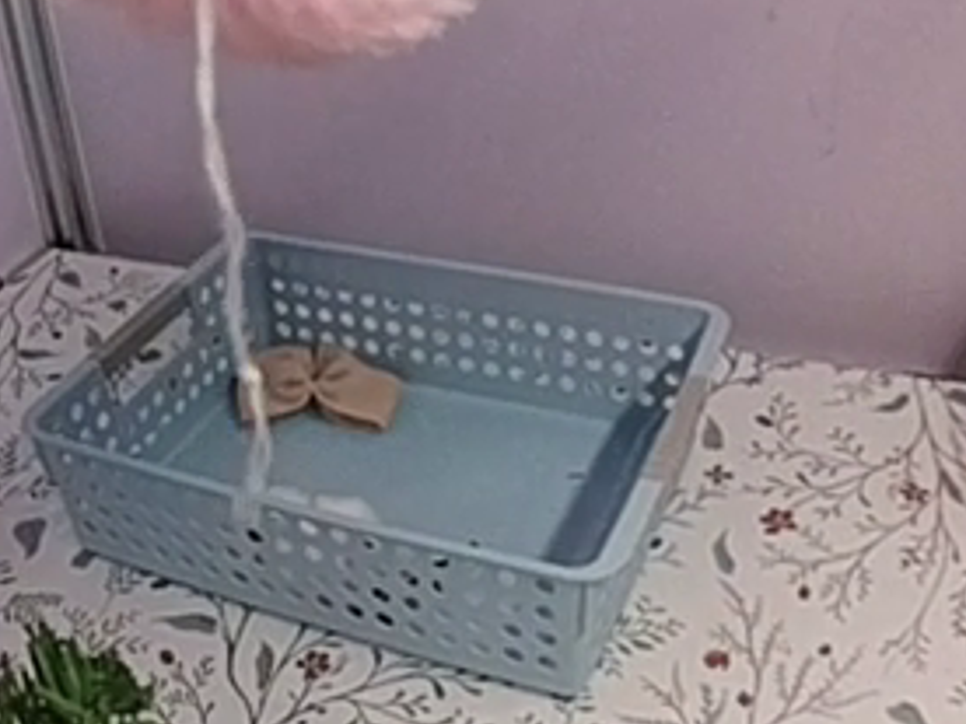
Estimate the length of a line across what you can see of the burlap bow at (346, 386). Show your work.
True size: about 7.7 cm
Edges: (265, 376), (400, 394)
Apparent size = sqrt((400 - 265)^2 + (394 - 376)^2) = 136 px
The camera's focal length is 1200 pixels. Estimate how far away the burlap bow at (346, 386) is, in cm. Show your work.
Distance from the camera = focal length * true size / apparent size = 1200 * 7.7 / 136 = 67.9 cm
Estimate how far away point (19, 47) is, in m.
0.878
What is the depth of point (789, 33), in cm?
64.5
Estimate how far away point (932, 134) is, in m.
0.631
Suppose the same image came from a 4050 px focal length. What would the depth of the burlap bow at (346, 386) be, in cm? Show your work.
Distance from the camera = focal length * true size / apparent size = 4050 * 7.7 / 136 = 229.3 cm
